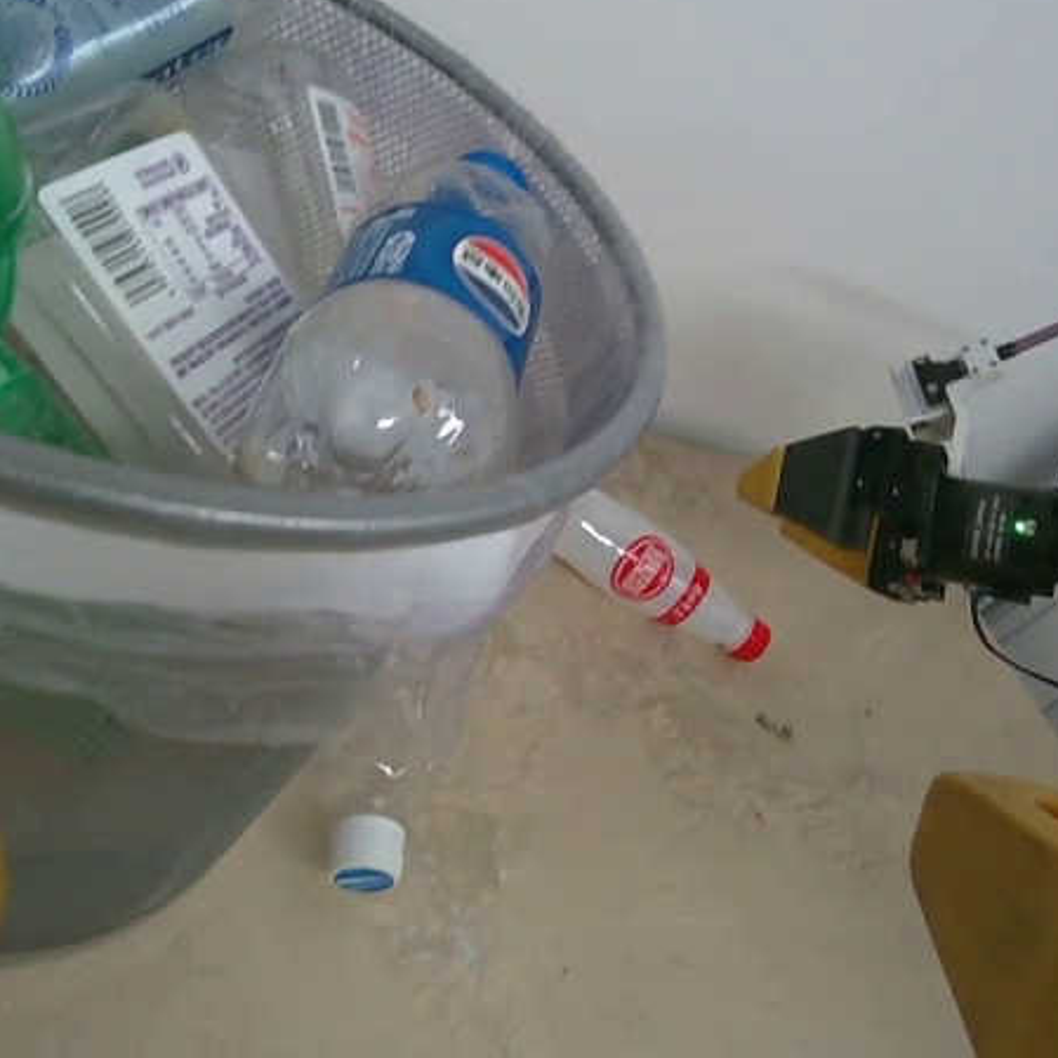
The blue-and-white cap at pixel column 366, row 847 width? 3.0 cm
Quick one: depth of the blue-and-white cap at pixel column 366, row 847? 36.9 cm
